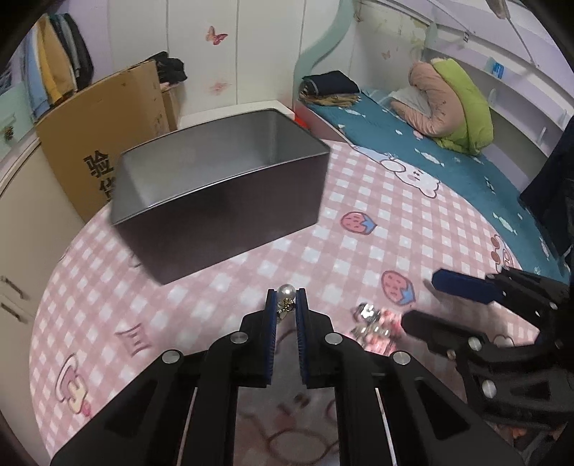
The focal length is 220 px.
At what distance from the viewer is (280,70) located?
44.05 inches

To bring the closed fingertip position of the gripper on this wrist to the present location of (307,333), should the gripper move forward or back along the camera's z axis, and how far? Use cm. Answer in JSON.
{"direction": "back", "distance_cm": 4.7}

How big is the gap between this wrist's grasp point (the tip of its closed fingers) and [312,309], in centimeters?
2.2

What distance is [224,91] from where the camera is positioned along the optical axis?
1121mm

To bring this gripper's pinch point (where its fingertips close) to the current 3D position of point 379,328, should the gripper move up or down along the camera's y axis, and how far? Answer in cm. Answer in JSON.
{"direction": "down", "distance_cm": 2.5}

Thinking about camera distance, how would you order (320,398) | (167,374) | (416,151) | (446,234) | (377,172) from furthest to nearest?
1. (416,151)
2. (377,172)
3. (446,234)
4. (320,398)
5. (167,374)

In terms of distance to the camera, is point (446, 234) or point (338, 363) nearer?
point (338, 363)

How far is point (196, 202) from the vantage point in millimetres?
110

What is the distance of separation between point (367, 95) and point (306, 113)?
24.01 inches

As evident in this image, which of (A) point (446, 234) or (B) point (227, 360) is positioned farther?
(A) point (446, 234)

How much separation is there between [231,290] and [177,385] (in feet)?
0.305

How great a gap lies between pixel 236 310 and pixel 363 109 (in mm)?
1432

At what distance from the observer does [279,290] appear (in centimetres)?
14.5

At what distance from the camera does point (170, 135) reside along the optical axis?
0.151 meters

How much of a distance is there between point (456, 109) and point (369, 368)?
56.76 inches

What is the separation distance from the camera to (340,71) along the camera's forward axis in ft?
3.956

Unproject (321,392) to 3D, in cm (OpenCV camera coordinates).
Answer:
(2.0, 9.0, 10.8)

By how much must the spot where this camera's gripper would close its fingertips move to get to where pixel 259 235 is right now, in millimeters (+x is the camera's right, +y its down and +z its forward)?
(-21, -38, 29)

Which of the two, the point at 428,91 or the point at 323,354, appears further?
the point at 428,91

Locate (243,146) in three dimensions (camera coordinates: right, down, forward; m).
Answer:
(-0.043, -0.090, 0.198)

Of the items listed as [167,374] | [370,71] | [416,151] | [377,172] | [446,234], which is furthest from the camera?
[370,71]

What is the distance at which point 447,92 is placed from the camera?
2.679 feet

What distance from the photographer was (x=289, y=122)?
0.167m

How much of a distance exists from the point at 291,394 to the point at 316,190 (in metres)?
0.135

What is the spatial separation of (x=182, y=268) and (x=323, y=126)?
3.849 ft

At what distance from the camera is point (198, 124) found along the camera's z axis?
15.7 cm

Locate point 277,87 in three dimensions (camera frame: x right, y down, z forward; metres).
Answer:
(-0.072, -1.012, 1.218)
